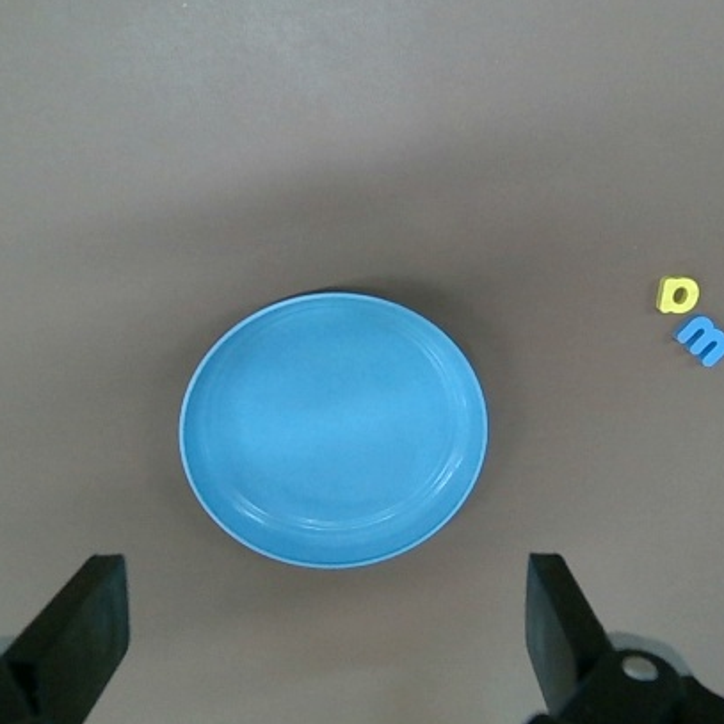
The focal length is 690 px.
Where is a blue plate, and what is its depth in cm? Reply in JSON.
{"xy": [337, 427], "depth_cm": 46.3}
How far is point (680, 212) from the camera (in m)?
0.44
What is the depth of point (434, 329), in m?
0.43
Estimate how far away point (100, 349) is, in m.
0.44
